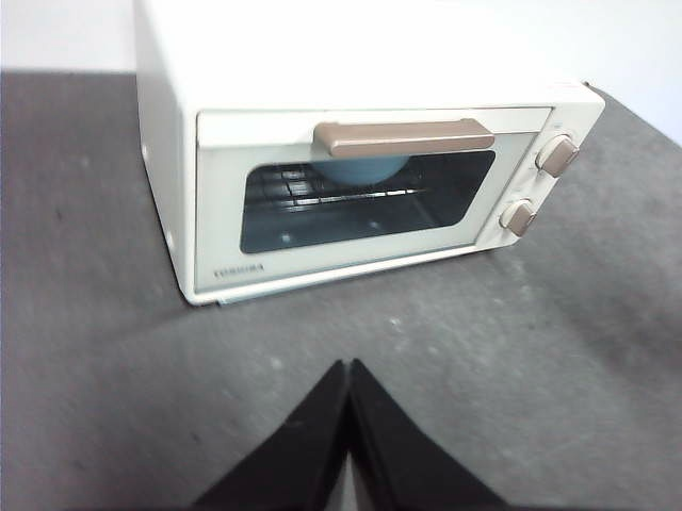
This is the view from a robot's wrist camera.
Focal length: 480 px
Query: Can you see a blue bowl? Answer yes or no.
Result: yes
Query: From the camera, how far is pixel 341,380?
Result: around 10.7 centimetres
